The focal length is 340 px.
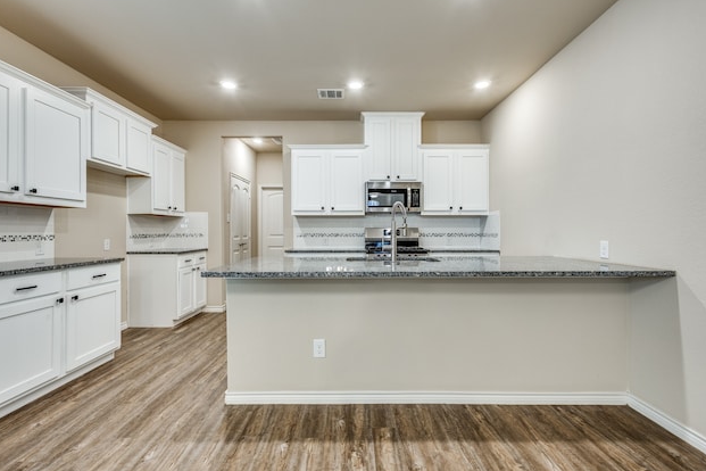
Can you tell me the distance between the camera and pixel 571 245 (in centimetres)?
285

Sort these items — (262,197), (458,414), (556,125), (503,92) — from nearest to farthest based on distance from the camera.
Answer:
(458,414), (556,125), (503,92), (262,197)

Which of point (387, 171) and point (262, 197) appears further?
point (262, 197)

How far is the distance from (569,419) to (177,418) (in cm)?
244

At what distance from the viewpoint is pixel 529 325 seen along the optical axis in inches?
90.4

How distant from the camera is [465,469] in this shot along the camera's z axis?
65.8 inches

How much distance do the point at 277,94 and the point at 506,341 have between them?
340 cm

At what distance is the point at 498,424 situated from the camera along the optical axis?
80.8 inches

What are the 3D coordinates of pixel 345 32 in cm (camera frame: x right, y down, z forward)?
(-6, -161, 268)

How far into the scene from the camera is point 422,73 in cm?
338

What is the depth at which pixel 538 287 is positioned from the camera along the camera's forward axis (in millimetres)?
2292

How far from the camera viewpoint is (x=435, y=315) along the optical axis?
91.0 inches

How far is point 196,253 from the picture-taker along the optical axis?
4.55 m

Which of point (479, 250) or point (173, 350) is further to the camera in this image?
point (479, 250)

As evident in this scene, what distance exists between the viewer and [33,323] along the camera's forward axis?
7.52 ft

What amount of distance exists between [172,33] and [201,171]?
239cm

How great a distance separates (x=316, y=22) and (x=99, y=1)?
149cm

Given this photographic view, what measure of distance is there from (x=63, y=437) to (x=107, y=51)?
298cm

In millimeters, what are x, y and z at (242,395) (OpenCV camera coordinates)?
(-747, 1081, 2309)

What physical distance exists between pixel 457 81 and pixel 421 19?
48.1 inches

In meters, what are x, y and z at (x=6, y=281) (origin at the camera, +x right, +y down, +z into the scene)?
(-2.16, 0.29, 2.12)

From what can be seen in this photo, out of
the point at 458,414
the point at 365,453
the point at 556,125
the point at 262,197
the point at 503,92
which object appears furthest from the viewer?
the point at 262,197

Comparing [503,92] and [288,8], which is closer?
[288,8]
